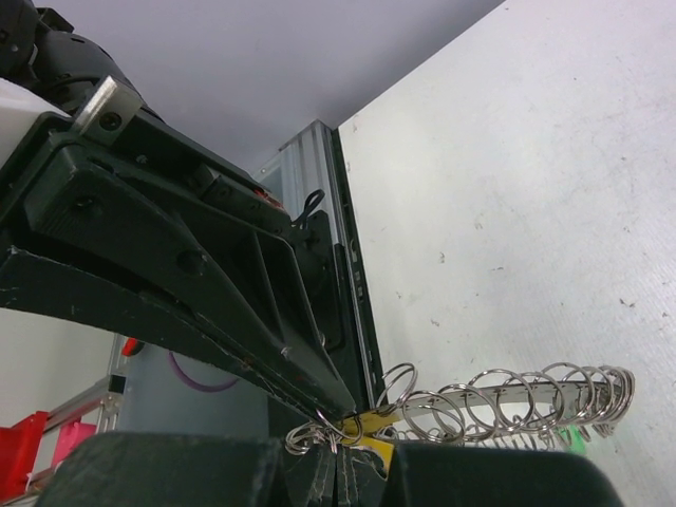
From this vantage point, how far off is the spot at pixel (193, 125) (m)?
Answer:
0.660 m.
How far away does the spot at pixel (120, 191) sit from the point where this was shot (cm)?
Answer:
10.7 cm.
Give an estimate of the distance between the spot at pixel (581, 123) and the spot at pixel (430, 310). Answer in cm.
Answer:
22.2 cm.
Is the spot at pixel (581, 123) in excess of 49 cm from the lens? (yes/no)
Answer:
No.
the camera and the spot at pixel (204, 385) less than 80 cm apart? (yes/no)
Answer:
Yes.
